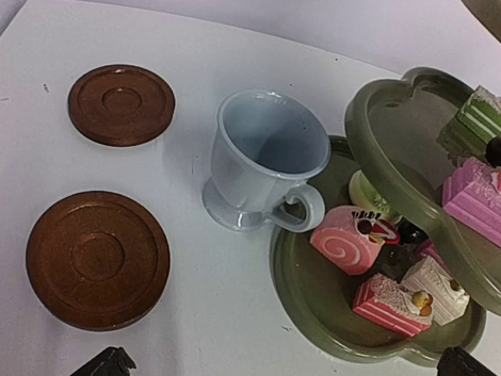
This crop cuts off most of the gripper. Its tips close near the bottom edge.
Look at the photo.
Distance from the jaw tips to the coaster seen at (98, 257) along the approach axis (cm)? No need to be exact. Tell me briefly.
The coaster seen at (98, 257) is 13 cm ahead.
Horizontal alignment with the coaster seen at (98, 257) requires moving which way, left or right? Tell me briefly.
Left for the coaster seen at (98, 257).
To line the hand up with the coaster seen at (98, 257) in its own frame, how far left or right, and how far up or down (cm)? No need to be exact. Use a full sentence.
It's 14 cm left and 6 cm down in the gripper's frame.
